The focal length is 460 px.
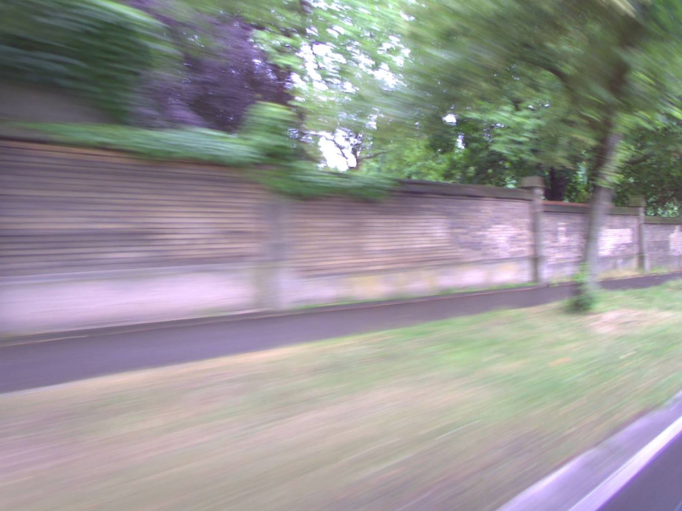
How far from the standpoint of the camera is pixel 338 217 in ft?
28.6

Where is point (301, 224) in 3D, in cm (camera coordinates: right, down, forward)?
(-71, -54, 819)

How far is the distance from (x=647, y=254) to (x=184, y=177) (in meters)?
19.1

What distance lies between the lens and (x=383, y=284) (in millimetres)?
9490

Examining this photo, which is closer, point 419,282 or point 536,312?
point 536,312

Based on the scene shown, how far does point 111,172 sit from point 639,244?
19.9 m

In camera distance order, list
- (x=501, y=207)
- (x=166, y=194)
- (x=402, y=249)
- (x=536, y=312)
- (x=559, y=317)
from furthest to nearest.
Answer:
(x=501, y=207), (x=402, y=249), (x=536, y=312), (x=559, y=317), (x=166, y=194)

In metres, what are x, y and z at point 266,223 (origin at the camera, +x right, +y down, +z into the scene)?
(-1.26, -0.52, 7.75)

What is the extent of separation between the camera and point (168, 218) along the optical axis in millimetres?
6738

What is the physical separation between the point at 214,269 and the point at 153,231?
107cm

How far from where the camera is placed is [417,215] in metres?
10.1

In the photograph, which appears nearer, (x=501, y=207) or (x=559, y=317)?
(x=559, y=317)

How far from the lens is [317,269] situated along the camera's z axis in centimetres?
849

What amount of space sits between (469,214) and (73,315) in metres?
8.67

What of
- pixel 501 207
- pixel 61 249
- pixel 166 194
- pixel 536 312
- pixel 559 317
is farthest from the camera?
pixel 501 207

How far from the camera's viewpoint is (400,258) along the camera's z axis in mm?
9825

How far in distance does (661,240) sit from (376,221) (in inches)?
698

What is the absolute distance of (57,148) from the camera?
5.81 metres

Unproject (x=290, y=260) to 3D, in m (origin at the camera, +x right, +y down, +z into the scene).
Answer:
(-0.88, 0.08, 8.13)

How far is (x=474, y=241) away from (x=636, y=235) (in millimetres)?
11212

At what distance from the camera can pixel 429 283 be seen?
34.0 ft

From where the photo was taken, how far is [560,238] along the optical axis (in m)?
14.2

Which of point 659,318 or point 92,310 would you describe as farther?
point 659,318
